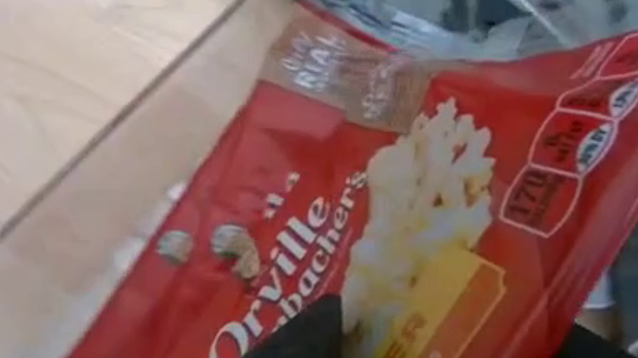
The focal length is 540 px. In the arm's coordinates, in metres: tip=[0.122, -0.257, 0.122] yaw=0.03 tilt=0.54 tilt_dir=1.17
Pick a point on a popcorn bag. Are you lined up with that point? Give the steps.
Popcorn bag: at (425, 187)
Where the gripper would land: (415, 313)
Error right in the image ≈ 0.001 m
Error up in the image ≈ 0.024 m
Image right, in the arm's axes = (cos(yaw), sin(yaw)) = (cos(0.03), sin(0.03)) = (1.000, 0.030)
Image up, in the arm's axes = (-sin(yaw), cos(yaw)) = (-0.030, 1.000)
Move = error right × image right + error up × image up = 0.001 × (1.000, 0.030) + 0.024 × (-0.030, 1.000) = (0.000, 0.024) m
New position = tip + move = (0.122, -0.257) + (0.000, 0.024) = (0.122, -0.233) m
Distance to move = √(0.000² + 0.024²) = 0.024 m
Lined up (within 0.02 m)? 0.024 ≥ 0.02, so no
